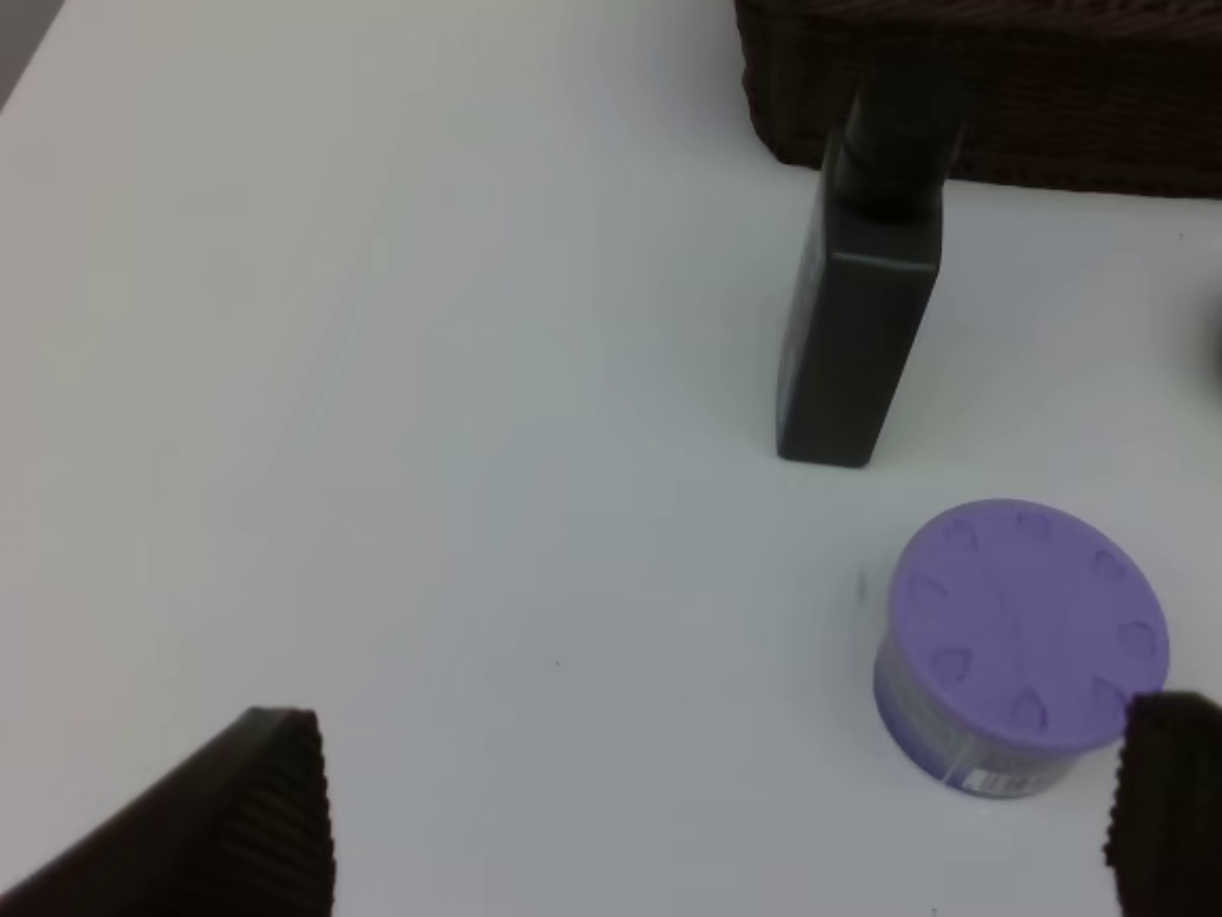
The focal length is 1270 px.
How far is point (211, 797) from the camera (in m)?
0.099
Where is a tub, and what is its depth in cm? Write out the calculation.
Position in the image: (1027, 644)
Edge pixels: (909, 758), (1103, 536)
Apparent size = √((1103 − 909)² + (758 − 536)²) = 295 px
Real size ≈ 8.5 cm
Depth = focal length × real size / apparent size = 1270 × 8.5 / 295 = 36.6 cm
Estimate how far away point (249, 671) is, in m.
0.382
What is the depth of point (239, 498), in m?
0.417
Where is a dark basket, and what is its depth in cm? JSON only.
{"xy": [1012, 87], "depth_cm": 47.4}
